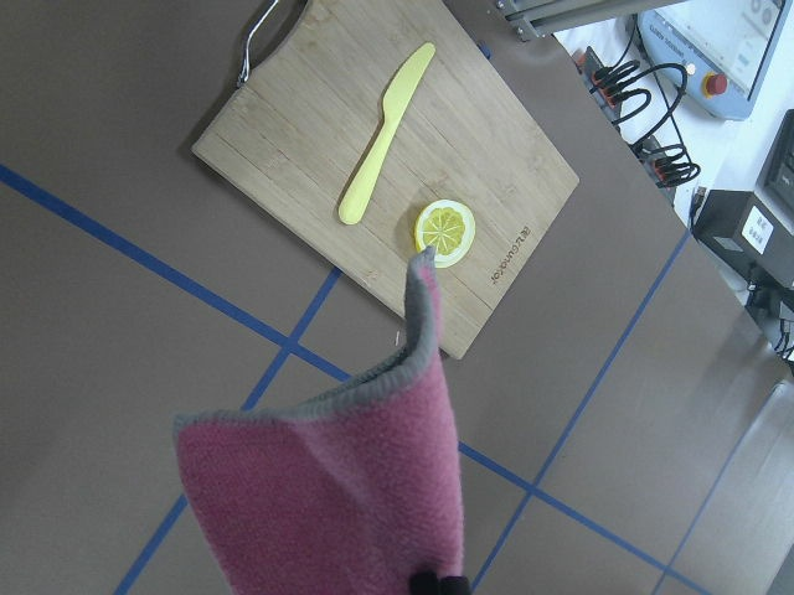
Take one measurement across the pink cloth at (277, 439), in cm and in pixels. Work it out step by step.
True size ≈ 8.6 cm
Edges: (178, 453), (452, 417)
Apparent size = √((452 - 178)² + (453 - 417)²) = 276 px
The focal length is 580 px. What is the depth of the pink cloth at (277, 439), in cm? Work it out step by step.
Distance = focal length × true size / apparent size = 580 × 8.6 / 276 = 18.1 cm
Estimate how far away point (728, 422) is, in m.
0.932
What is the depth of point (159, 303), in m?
0.453
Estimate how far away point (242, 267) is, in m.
0.481
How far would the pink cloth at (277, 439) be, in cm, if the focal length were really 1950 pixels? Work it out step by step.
Distance = focal length × true size / apparent size = 1950 × 8.6 / 276 = 60.8 cm
